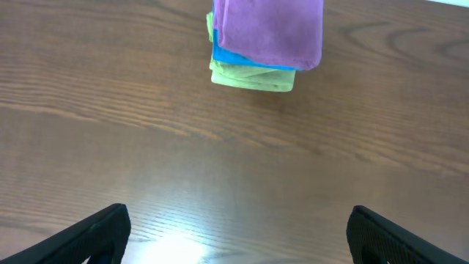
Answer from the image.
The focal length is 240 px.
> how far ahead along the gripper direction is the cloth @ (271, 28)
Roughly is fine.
28 centimeters from the fingertips.
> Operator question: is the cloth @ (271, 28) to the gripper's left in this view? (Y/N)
N
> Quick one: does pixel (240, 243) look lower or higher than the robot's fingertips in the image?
In the image, pixel (240, 243) appears lower than the robot's fingertips.
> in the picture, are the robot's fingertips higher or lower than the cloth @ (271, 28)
The robot's fingertips are lower in the picture.
